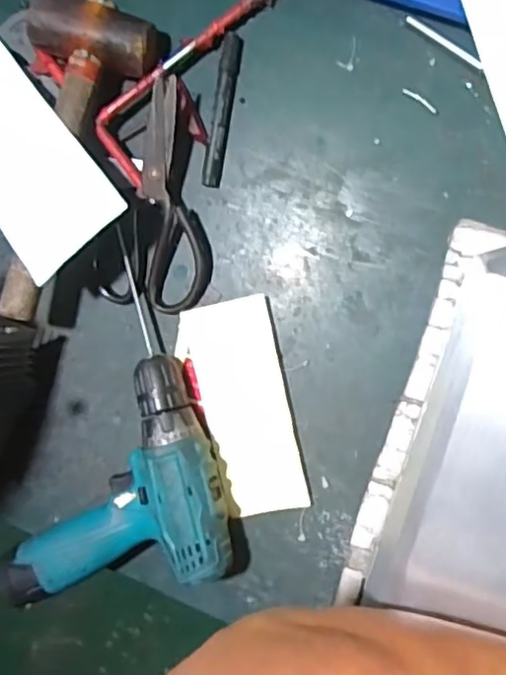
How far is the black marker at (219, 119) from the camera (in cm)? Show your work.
Opposite edges: (234, 31), (211, 188)
True size across the view ≈ 14.0 cm
Size in pixels = sqrt((234 - 211)^2 + (188 - 31)^2) = 159 px
Focal length ≈ 600 px
Distance = focal length * true size / size in pixels = 600 * 14.0 / 159 = 52.8 cm
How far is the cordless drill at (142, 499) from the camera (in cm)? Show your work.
Opposite edges: (175, 359), (176, 578)
True size across the view ≈ 18.7 cm
Size in pixels = sqrt((176 - 175)^2 + (578 - 359)^2) = 219 px
Distance = focal length * true size / size in pixels = 600 * 18.7 / 219 = 51.2 cm
